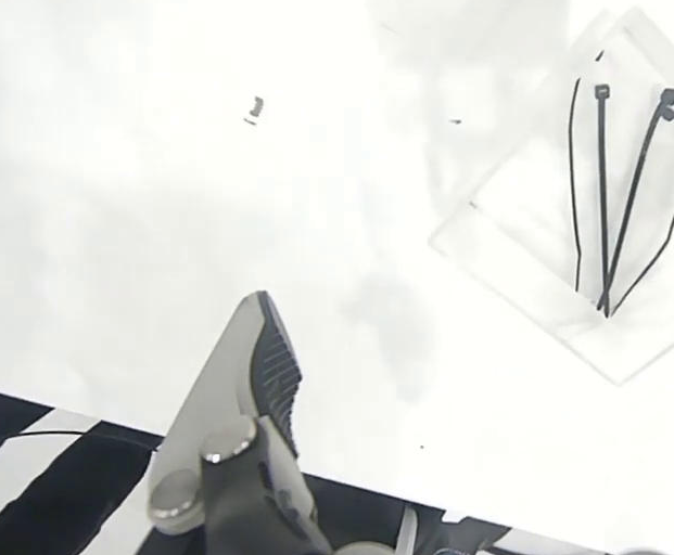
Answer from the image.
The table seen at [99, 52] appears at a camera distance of 217 millimetres.
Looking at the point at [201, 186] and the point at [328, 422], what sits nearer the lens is the point at [201, 186].
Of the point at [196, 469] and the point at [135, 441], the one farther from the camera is the point at [135, 441].
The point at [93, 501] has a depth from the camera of 941 millimetres.
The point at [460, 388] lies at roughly 241 millimetres from the camera.
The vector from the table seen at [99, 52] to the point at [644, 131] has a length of 203 millimetres.
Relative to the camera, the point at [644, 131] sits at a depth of 148 millimetres.
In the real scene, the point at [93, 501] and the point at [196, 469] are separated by 962 millimetres, point to point.
